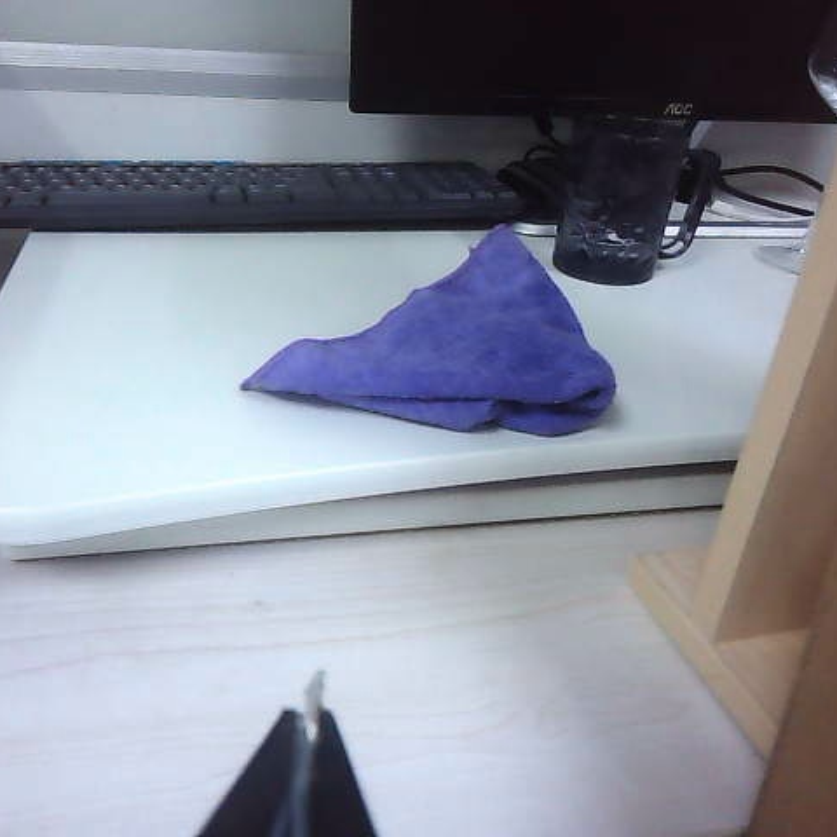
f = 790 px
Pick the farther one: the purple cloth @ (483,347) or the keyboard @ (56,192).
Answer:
keyboard
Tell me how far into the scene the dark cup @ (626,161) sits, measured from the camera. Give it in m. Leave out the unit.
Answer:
0.510
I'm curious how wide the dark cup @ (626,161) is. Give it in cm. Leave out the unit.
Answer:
6.8
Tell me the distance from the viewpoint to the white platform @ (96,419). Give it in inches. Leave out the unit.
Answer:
13.9
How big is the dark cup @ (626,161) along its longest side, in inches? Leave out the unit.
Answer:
4.1
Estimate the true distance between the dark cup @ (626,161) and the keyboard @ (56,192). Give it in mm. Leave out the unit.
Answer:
401
